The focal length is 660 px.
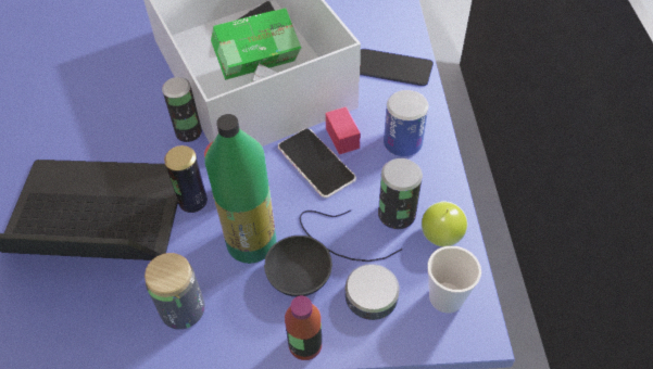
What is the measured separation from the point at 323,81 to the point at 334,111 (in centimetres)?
6.8

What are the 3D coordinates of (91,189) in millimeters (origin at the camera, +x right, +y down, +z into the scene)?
(-436, 9, 1194)

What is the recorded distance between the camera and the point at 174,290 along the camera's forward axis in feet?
3.097

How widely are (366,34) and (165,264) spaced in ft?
2.420

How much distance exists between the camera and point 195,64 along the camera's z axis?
4.593ft

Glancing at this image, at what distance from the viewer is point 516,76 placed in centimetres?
184.9

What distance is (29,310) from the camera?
106.2 centimetres

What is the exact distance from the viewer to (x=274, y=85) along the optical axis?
45.42 inches

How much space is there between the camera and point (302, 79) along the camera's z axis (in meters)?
1.179

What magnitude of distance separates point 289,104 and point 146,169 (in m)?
0.297

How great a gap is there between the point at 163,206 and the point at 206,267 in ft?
0.488

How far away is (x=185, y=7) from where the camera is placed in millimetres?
1420

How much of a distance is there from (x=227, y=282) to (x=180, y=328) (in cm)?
10.8

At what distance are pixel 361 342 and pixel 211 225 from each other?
1.101 ft

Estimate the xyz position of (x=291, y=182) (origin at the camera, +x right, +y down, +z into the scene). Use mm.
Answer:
(-64, -3, 1211)

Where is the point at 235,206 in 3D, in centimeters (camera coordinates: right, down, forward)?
(-13.6, 3.3, 97.4)

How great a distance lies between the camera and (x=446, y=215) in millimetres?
1081

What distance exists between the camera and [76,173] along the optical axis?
3.992 feet
